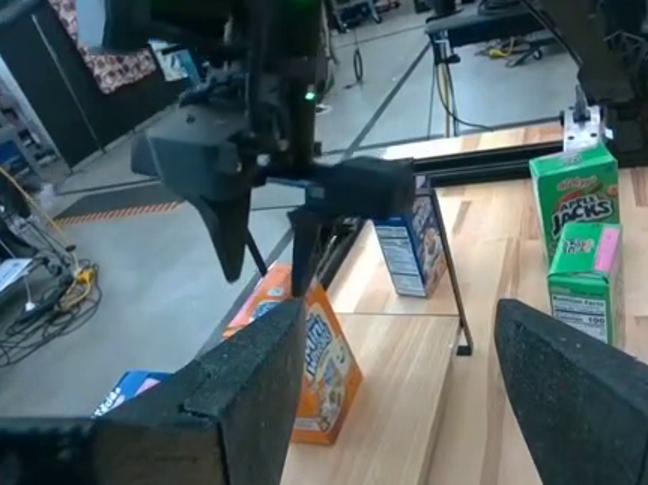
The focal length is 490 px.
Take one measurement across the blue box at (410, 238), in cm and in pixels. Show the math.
Actual size ≈ 7.0 cm
Opposite edges: (380, 246), (439, 232)
Size in pixels = √((439 - 380)² + (246 - 232)²) = 61 px
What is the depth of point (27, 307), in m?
2.738
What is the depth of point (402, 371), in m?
0.414
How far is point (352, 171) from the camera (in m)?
0.274
